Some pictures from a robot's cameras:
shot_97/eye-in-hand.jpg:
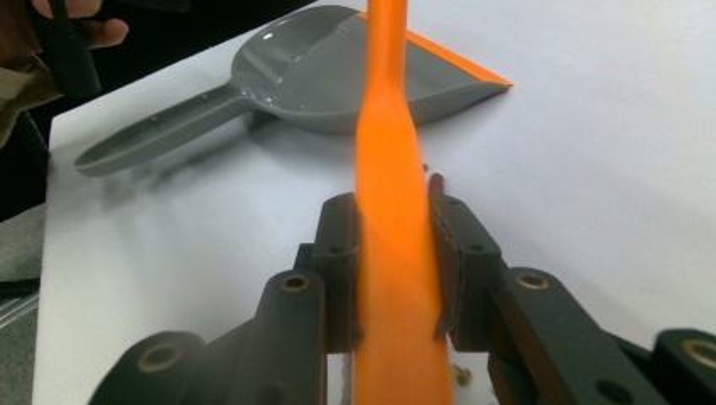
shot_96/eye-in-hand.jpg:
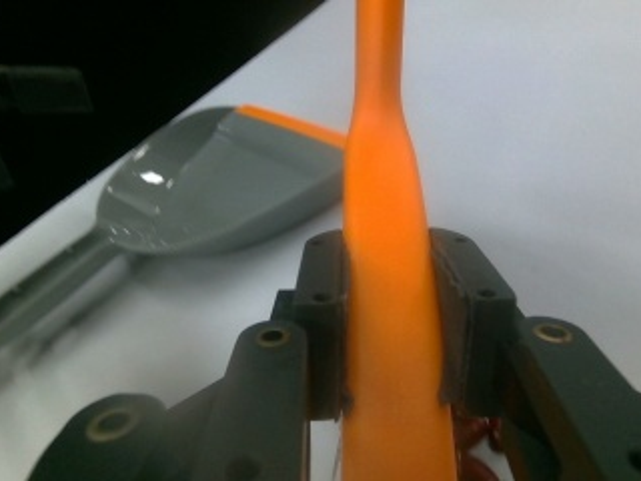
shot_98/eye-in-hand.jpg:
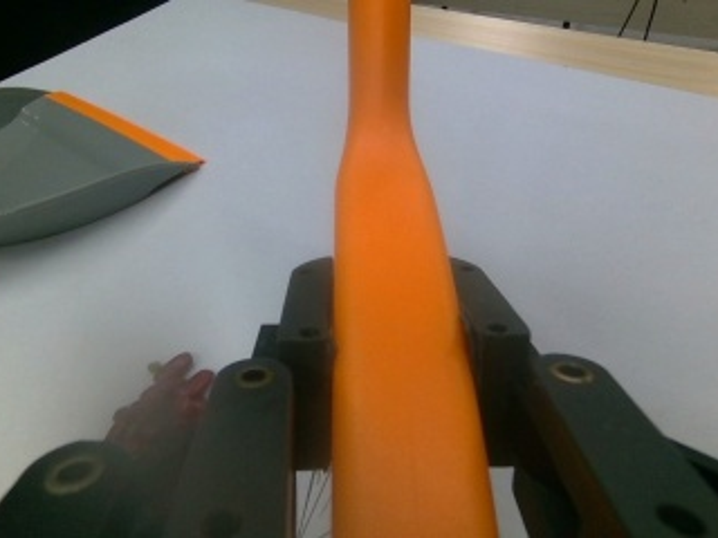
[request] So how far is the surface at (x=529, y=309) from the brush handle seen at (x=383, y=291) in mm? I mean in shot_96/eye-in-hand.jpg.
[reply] 103 mm
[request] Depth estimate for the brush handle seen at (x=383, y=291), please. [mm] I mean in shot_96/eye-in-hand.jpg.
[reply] 87 mm
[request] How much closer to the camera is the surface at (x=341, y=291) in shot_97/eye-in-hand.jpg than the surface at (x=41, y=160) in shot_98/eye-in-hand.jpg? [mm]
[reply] 225 mm
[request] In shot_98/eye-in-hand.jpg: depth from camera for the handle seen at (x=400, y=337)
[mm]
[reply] 83 mm
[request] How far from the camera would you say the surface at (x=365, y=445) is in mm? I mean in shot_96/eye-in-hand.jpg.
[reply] 72 mm
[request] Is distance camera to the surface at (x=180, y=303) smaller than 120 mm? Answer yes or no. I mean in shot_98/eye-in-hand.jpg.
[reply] No
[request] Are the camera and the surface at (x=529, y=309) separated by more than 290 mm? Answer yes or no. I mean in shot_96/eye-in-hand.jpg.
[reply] No
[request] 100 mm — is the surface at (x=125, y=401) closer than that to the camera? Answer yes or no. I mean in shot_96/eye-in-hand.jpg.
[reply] Yes
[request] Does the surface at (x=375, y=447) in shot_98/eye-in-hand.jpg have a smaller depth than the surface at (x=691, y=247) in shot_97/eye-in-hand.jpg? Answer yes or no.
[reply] Yes
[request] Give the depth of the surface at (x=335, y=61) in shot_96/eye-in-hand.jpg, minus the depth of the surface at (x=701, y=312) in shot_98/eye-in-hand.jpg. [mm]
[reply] 194 mm
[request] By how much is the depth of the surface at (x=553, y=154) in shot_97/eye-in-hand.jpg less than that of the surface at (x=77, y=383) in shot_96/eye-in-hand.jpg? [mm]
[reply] 46 mm
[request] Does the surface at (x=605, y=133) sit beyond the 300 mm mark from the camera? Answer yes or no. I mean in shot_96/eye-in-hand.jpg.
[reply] No
